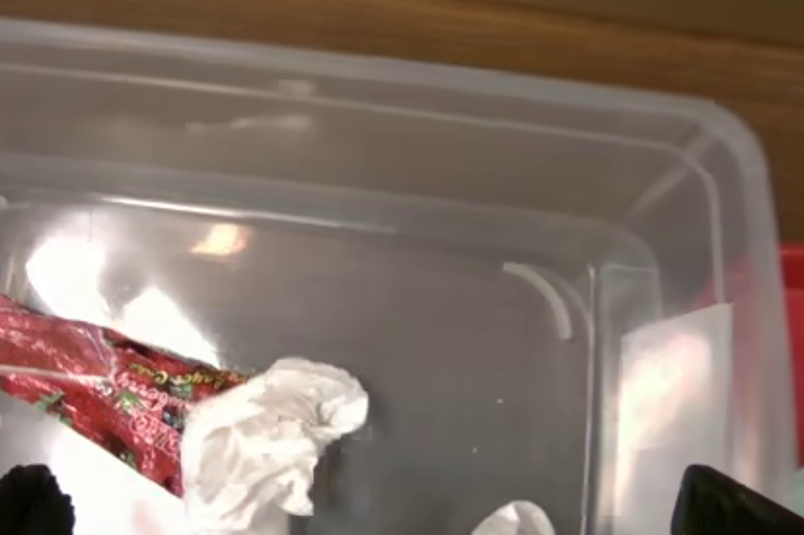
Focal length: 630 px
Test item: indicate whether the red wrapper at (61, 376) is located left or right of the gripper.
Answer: left
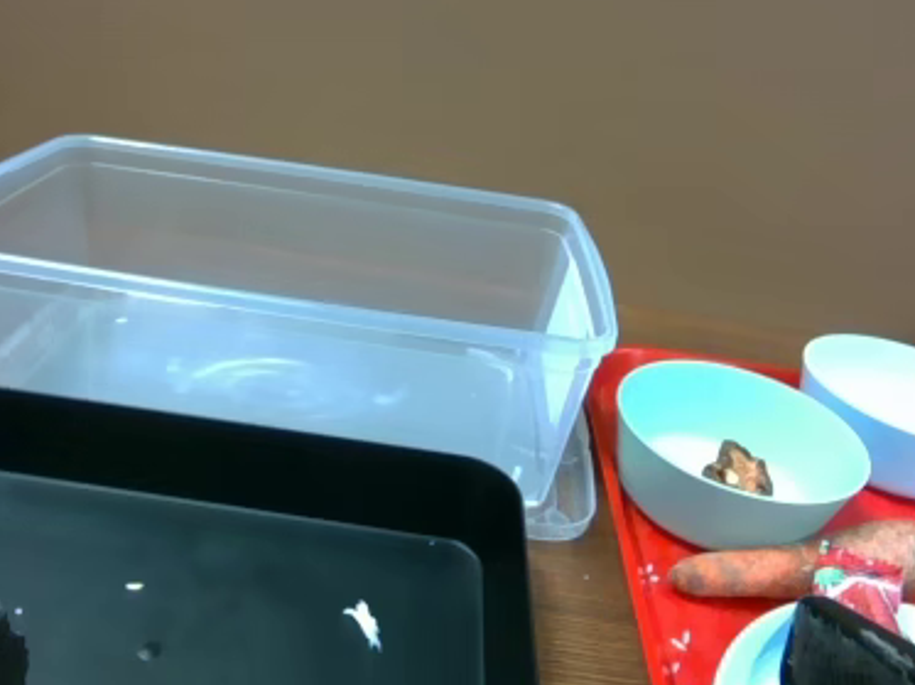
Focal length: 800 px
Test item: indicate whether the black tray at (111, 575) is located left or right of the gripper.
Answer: left
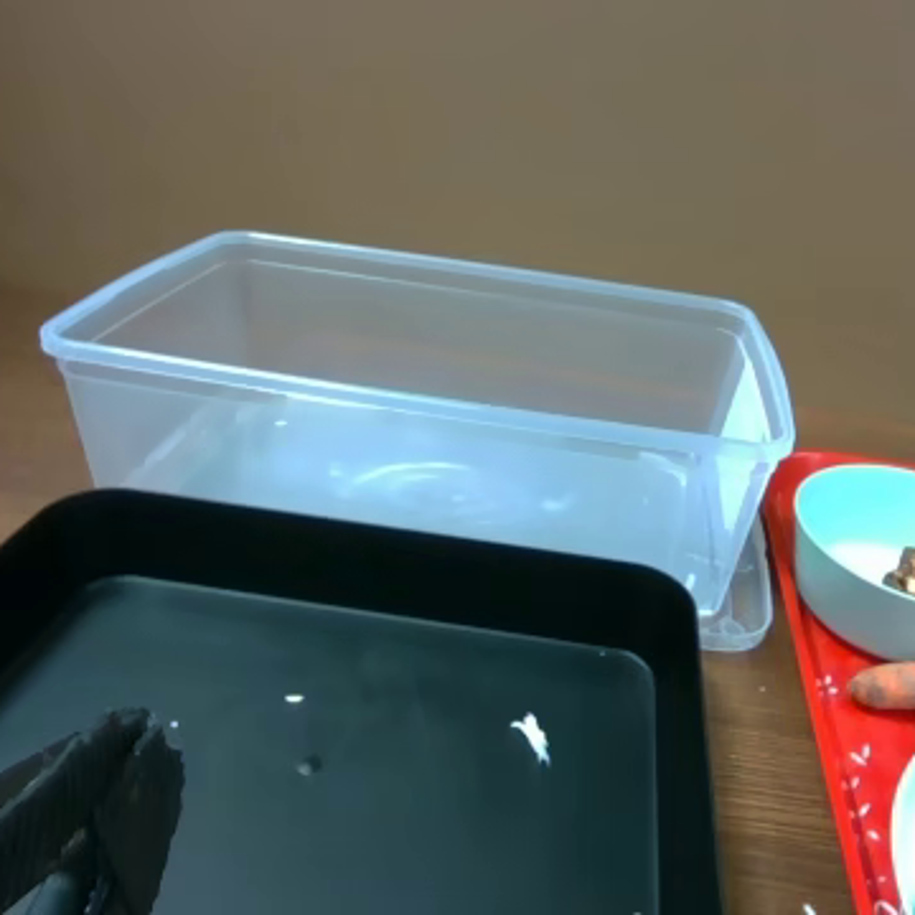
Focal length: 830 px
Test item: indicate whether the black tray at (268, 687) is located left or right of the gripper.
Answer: left
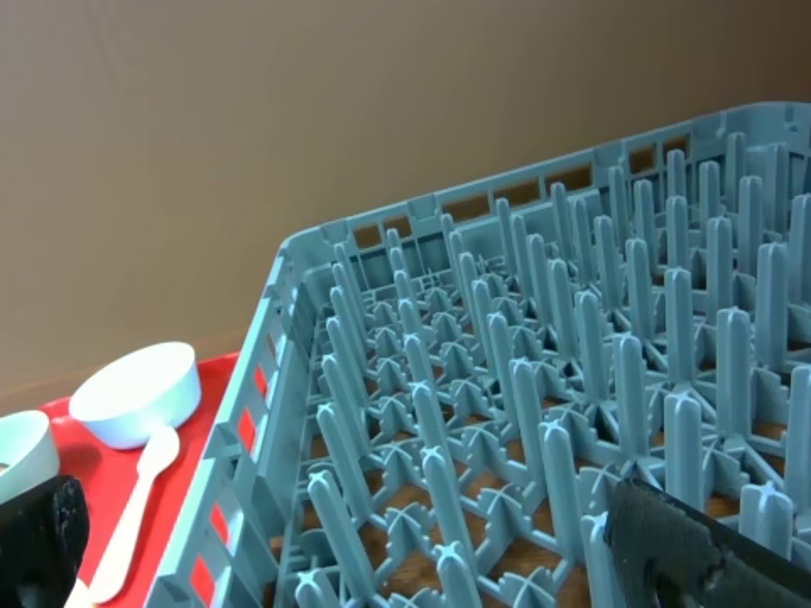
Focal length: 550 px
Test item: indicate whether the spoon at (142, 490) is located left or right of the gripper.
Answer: left
